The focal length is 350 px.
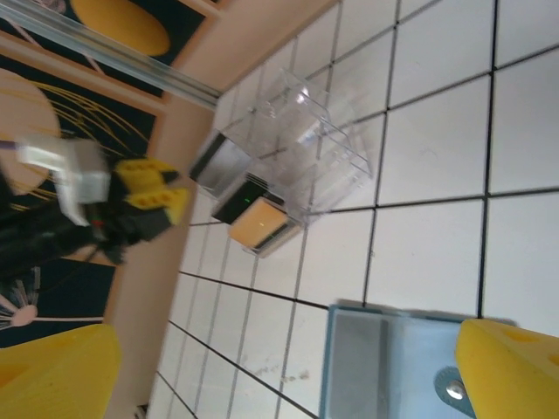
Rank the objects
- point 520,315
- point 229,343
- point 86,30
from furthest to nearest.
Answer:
point 86,30 > point 229,343 > point 520,315

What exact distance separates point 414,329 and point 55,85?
77.6 centimetres

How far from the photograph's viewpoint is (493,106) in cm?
25.2

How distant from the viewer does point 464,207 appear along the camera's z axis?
9.94 inches

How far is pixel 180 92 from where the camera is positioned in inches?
31.92

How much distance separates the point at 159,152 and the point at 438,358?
71.6 centimetres

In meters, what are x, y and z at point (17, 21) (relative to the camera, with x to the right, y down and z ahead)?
(-0.495, -0.362, 0.646)

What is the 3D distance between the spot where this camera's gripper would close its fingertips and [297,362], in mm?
291

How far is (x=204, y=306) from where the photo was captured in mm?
576

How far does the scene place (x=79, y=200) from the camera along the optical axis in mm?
298

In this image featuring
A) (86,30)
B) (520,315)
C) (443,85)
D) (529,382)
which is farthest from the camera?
(86,30)

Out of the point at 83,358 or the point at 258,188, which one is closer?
the point at 83,358

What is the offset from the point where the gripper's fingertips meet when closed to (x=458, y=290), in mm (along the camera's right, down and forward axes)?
(124, 20, 148)

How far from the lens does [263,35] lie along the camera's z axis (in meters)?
0.62

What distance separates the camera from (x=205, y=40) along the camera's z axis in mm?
663

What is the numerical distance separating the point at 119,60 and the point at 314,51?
477 mm

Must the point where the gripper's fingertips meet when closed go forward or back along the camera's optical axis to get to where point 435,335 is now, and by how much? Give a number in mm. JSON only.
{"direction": "forward", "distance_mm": 145}

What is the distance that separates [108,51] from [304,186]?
0.58 meters

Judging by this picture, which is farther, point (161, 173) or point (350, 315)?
point (161, 173)

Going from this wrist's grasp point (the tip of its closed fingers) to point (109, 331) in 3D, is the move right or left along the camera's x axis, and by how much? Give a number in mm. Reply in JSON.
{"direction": "left", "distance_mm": 47}

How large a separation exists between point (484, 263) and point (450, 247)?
2.7cm

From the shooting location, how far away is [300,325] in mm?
368

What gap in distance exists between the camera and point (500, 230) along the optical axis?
22.8 centimetres

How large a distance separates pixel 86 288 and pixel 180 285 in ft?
0.61

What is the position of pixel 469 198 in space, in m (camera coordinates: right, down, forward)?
(0.139, -0.011, 0.251)

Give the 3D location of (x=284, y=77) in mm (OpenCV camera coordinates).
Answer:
(8, -204, 516)

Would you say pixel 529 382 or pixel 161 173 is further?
pixel 161 173
